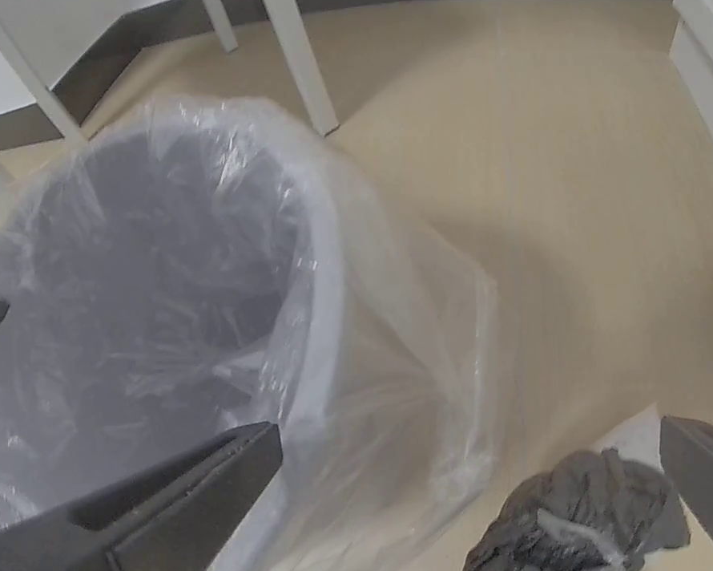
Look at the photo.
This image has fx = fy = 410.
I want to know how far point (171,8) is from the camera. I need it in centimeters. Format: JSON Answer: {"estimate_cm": 75}
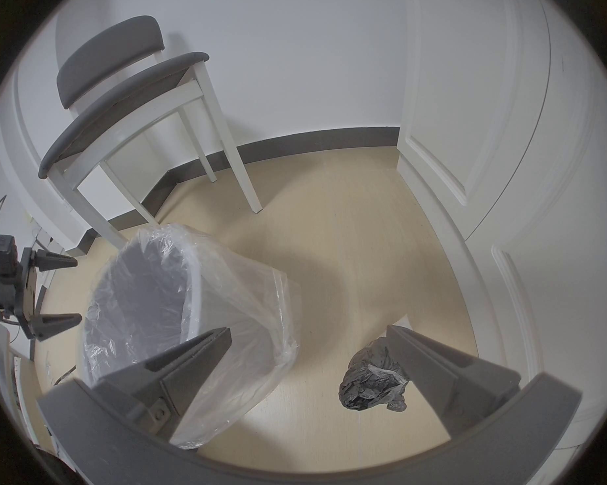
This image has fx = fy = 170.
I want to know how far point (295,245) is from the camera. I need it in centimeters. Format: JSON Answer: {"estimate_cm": 43}
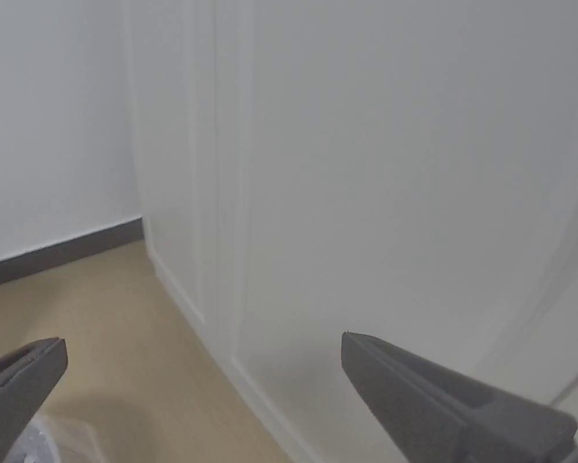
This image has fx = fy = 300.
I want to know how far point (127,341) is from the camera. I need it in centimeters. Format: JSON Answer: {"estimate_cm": 67}
